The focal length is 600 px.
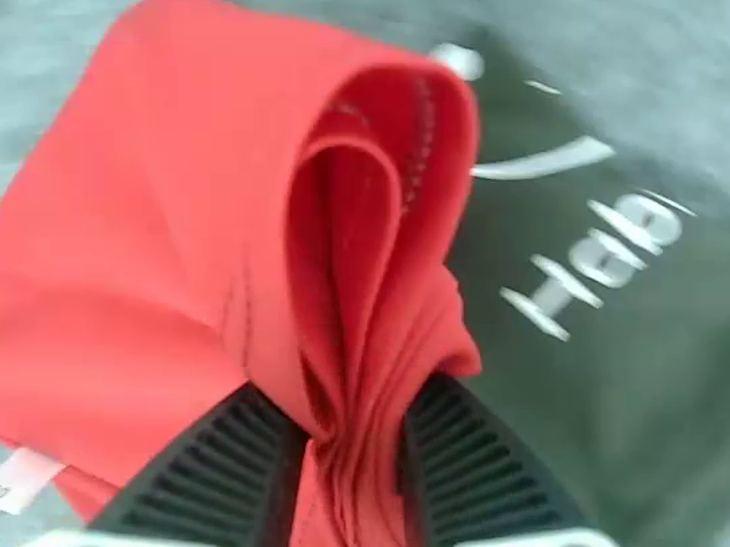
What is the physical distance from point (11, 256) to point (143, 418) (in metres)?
0.07

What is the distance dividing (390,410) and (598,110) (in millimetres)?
135

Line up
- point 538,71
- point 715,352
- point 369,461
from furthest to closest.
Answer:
point 538,71 > point 715,352 > point 369,461

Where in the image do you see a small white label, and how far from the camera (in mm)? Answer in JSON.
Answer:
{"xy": [15, 481], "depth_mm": 206}

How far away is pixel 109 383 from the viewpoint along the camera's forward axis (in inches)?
7.26

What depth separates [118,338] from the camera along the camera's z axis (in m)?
0.19

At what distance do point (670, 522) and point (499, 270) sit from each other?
9.1cm

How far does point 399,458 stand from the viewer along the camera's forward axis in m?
0.11

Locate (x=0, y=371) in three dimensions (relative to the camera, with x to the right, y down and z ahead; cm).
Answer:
(-11.1, 3.0, 19.1)

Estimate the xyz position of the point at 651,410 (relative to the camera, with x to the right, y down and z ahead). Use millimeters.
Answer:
(86, 41, 179)

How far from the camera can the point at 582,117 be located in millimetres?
197

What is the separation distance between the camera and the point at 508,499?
88 mm

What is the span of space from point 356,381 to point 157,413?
0.09 meters

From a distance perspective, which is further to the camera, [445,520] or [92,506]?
[92,506]

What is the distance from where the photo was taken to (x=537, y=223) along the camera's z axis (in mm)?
184

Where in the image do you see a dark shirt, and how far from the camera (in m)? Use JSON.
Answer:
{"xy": [624, 342], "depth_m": 0.180}

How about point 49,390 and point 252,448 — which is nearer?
point 252,448

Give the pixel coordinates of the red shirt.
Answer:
(223, 231)

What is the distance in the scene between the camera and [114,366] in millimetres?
185

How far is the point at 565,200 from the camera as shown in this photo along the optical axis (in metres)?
0.18
